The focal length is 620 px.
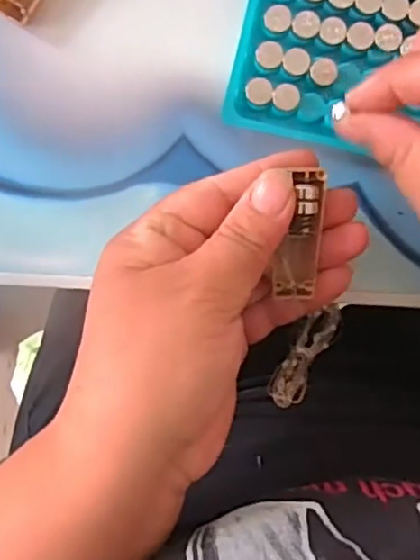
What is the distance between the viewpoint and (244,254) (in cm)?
21.5

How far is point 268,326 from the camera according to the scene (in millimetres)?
260

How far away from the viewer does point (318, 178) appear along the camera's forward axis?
0.764ft

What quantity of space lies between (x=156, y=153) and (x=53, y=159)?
44mm

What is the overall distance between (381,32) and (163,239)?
130mm

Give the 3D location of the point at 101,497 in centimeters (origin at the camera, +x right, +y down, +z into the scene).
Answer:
(-3.3, 6.6, 19.2)

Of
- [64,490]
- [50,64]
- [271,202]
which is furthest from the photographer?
[50,64]

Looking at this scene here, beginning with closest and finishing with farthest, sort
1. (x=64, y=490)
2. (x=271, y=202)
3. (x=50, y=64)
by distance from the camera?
(x=64, y=490) < (x=271, y=202) < (x=50, y=64)

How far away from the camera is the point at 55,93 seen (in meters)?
0.26

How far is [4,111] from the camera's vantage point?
256mm

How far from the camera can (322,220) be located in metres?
0.24

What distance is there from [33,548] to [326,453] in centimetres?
15.3

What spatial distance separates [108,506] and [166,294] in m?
0.07

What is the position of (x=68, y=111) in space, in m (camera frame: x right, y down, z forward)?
(-0.060, -0.072, 0.258)

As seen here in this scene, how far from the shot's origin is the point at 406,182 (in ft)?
0.73

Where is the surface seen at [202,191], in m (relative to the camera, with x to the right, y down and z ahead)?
(-0.003, -0.034, 0.234)

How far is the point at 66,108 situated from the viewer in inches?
10.14

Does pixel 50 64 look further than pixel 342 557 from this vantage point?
Yes

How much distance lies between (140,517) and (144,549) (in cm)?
1.8

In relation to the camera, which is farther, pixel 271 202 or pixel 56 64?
pixel 56 64

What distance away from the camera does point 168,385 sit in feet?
0.64

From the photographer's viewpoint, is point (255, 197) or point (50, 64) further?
point (50, 64)

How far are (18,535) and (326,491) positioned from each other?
0.12 metres
